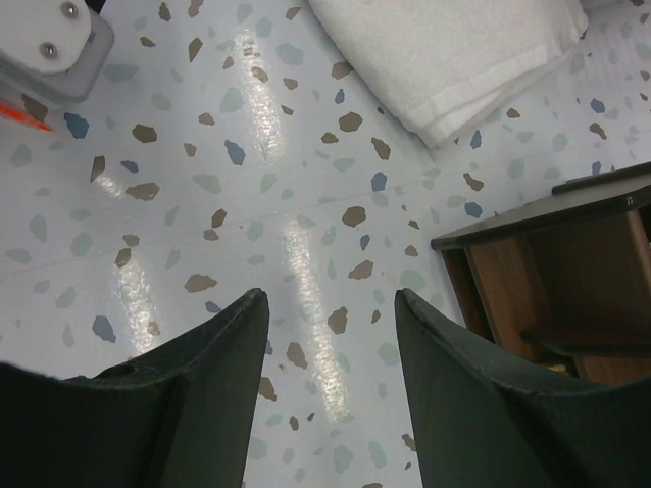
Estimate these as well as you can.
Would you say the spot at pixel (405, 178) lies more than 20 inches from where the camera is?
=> No.
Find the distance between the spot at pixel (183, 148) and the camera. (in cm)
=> It's about 27.9 centimeters away.
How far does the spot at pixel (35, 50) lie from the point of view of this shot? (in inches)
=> The depth is 6.2 inches.
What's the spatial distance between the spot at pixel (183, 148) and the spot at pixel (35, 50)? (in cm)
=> approx 12.3 centimeters
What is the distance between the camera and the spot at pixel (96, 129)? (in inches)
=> Approximately 10.6 inches.
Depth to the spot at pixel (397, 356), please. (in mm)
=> Roughly 300 millimeters.
